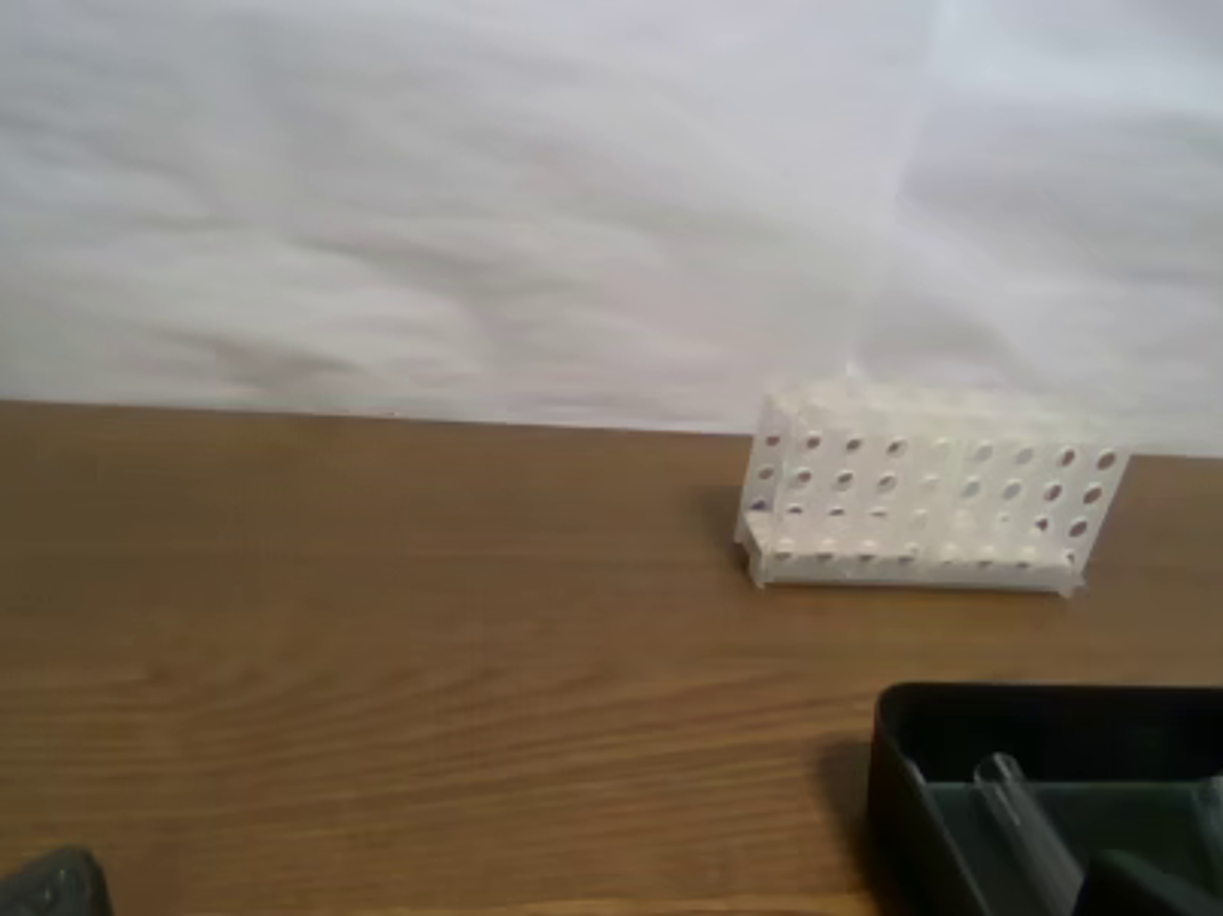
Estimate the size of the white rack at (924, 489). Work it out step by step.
Actual size ~ 18.7 cm
Opposite edges: (746, 482), (1116, 493)
Apparent size = sqrt((1116 - 746)**2 + (493 - 482)**2) = 370 px
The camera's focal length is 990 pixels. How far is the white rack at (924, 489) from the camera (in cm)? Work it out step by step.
Depth = focal length * actual size / apparent size = 990 * 18.7 / 370 = 50.0 cm
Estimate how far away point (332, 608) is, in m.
0.444
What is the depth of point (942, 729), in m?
0.363
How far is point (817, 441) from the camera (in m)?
0.469
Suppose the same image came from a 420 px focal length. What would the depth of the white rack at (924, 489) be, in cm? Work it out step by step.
Depth = focal length * actual size / apparent size = 420 * 18.7 / 370 = 21.2 cm
